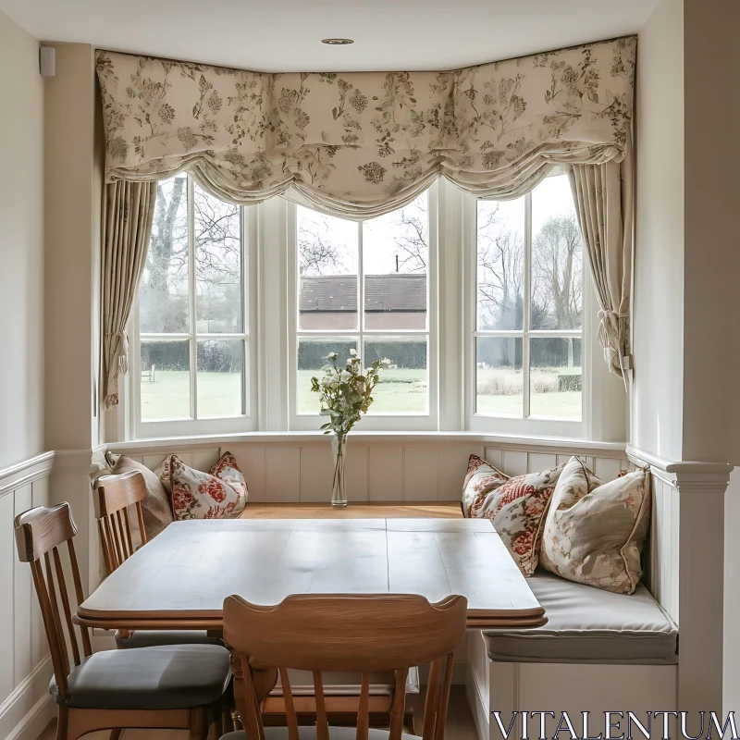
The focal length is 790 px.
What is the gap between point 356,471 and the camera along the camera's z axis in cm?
389

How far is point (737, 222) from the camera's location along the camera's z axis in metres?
2.74

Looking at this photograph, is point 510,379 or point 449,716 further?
point 510,379

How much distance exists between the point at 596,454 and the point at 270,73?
91.7 inches

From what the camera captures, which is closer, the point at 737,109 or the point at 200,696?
the point at 200,696

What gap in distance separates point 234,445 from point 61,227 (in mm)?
1291

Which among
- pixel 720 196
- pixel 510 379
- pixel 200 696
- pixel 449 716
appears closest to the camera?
pixel 200 696

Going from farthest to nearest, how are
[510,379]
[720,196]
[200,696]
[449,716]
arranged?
[510,379]
[449,716]
[720,196]
[200,696]

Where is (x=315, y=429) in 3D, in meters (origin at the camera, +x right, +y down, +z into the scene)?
(-0.28, 0.30, 4.01)

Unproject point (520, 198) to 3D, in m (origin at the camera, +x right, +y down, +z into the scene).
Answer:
(0.72, -0.82, 3.78)

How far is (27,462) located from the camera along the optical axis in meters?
3.03

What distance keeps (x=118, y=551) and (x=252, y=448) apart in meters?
1.18

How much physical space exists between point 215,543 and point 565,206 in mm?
2218

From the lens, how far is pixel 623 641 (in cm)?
273

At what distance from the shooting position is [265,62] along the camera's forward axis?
140 inches

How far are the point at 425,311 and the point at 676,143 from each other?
1.53m

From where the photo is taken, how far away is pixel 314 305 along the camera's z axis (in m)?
4.00

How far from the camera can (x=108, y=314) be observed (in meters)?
3.51

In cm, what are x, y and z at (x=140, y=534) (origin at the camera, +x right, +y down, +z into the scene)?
(-96, 68, 328)

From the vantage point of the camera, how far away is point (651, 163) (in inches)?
122

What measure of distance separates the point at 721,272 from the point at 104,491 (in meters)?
2.26

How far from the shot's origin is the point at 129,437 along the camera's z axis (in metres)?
3.71
